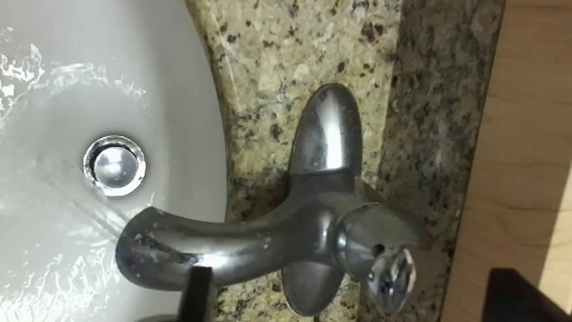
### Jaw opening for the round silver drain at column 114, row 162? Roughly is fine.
Maybe 5 cm.

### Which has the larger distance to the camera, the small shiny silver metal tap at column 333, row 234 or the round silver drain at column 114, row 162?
The round silver drain is the more distant one.

